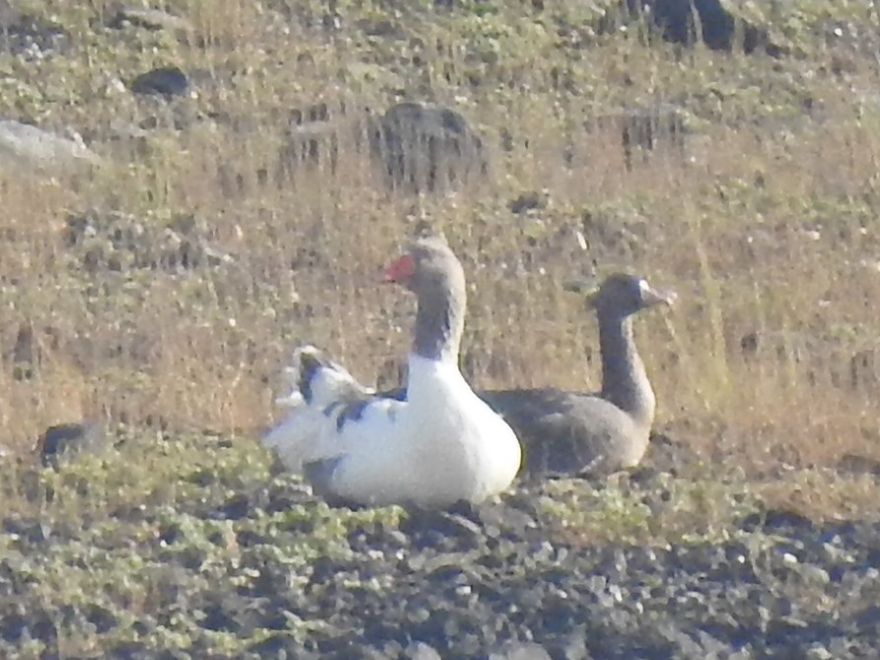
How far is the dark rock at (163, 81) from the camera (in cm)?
1618.8
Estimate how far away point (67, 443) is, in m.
9.242
